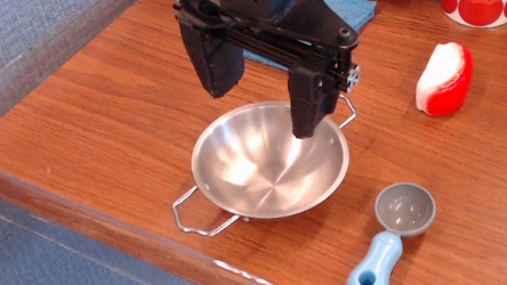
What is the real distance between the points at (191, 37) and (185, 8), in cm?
1.4
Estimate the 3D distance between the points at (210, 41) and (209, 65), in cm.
1.3
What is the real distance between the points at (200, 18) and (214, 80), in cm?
3.6
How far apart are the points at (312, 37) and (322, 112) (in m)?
0.06
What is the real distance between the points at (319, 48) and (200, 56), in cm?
6.8
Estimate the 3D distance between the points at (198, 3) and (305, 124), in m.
0.08
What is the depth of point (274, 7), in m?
0.30
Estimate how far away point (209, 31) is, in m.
0.33
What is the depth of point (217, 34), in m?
0.34
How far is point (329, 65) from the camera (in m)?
0.31
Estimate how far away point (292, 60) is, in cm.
31.6
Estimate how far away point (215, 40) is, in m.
0.34
